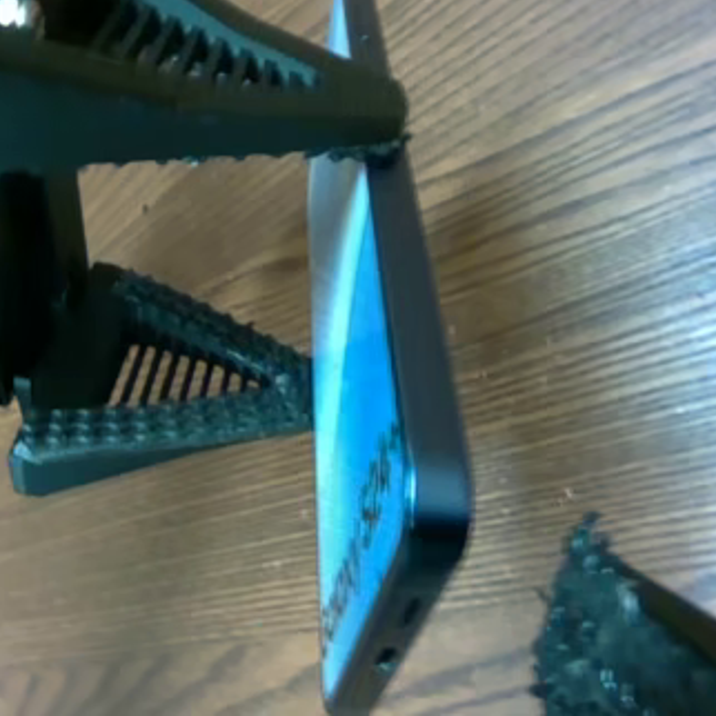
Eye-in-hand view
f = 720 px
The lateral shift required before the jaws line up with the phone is 0.017 m to the right.
